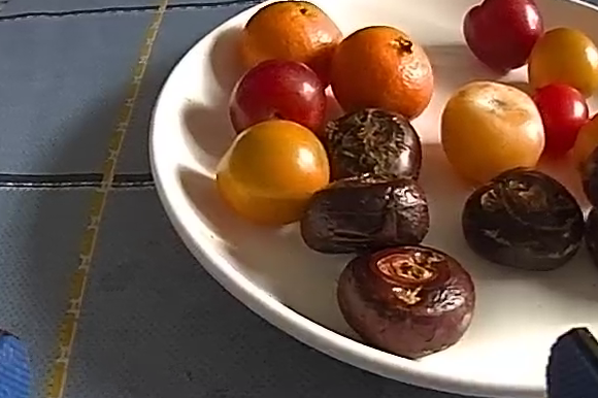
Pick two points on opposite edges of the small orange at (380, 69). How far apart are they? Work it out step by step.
Physical size ≈ 4.2 cm
Endpoints: (331, 64), (432, 76)
Size in pixels = √((432 − 331)² + (76 − 64)²) = 102 px
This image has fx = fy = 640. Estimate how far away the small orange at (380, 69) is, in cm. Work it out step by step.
Distance = focal length × physical size / size in pixels = 640 × 4.2 / 102 = 26.4 cm
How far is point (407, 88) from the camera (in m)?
0.249
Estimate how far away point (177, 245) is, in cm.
23.7
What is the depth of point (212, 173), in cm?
24.2
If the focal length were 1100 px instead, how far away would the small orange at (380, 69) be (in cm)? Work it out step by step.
Distance = focal length × physical size / size in pixels = 1100 × 4.2 / 102 = 45.3 cm
